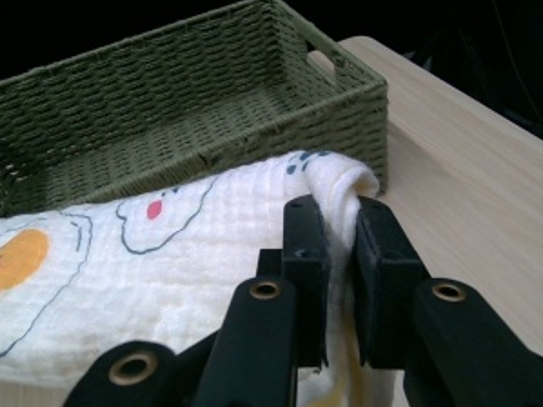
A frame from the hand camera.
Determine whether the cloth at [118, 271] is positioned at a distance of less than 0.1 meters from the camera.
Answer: nope
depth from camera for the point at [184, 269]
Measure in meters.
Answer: 0.156 meters
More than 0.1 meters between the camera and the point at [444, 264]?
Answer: yep
